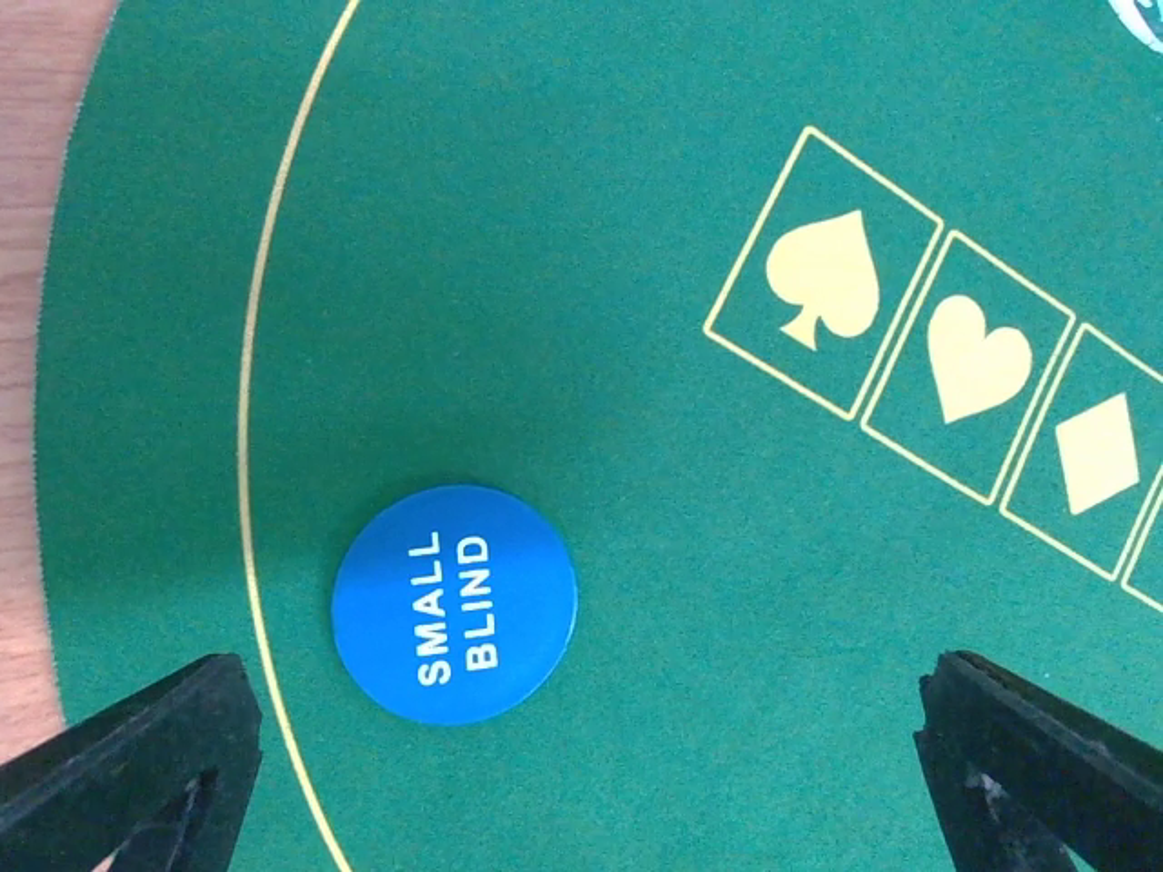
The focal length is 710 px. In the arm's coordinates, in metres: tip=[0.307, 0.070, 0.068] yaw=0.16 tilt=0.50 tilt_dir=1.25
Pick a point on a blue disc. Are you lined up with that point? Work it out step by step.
Blue disc: pixel (455, 604)
Spot straight below the gripper: (524, 611)
Offset right in the image ≈ -0.014 m
Offset up in the image ≈ 0.002 m
Image right, in the arm's axes = (cos(yaw), sin(yaw)) = (cos(0.16), sin(0.16)) = (0.987, 0.159)
Image up, in the arm's axes = (-sin(yaw), cos(yaw)) = (-0.159, 0.987)
Move = offset right * image right + offset up * image up = -0.014 * (0.987, 0.159) + 0.002 * (-0.159, 0.987) = (-0.014, 0.000) m
New position = tip + move = (0.307, 0.070) + (-0.014, 0.000) = (0.293, 0.070) m
Length of the move = sqrt((-0.014)^2 + 0.000^2) = 0.014 m
Lined up (within 0.02 m)? 0.014 < 0.02, so yes
